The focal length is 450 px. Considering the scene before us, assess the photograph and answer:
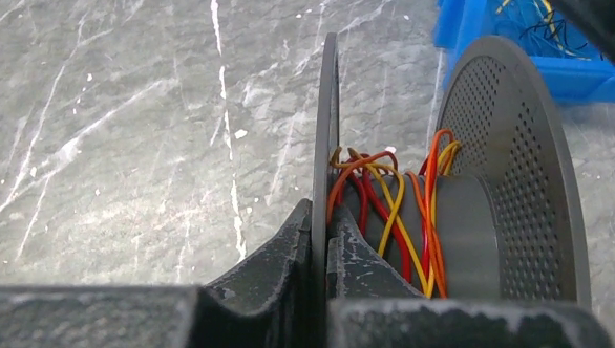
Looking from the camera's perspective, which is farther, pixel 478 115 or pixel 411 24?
pixel 411 24

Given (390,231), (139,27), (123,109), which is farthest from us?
(139,27)

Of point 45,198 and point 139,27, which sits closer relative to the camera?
point 45,198

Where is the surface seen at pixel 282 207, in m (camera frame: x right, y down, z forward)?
(-0.016, 0.023, 0.320)

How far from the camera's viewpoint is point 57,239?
313 mm

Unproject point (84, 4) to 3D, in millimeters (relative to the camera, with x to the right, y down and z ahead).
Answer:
(-187, -143, 392)

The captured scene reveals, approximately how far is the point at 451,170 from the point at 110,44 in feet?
0.987

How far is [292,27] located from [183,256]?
0.205 m

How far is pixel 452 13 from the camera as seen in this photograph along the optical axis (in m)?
0.329

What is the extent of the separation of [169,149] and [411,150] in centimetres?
17.8

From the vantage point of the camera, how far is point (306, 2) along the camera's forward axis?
1.290 ft

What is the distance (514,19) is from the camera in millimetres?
381

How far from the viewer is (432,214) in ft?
0.551

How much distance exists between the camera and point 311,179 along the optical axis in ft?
1.075

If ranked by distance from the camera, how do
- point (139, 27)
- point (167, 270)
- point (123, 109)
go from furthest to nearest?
point (139, 27) > point (123, 109) > point (167, 270)

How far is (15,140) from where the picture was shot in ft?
1.122

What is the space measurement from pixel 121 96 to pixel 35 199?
0.094 m

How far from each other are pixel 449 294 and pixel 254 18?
0.996ft

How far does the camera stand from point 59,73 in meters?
0.365

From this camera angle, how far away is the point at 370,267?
93 mm

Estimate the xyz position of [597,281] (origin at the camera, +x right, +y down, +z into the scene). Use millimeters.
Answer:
(199, 74, 296)

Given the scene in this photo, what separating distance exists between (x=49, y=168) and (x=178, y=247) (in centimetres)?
11.2
